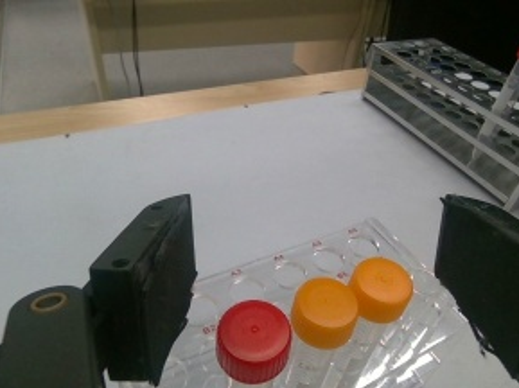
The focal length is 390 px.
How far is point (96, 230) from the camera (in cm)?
29.9
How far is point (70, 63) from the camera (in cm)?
212.1
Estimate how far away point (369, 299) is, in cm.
12.7
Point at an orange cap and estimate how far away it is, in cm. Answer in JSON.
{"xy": [325, 306], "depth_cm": 12.1}
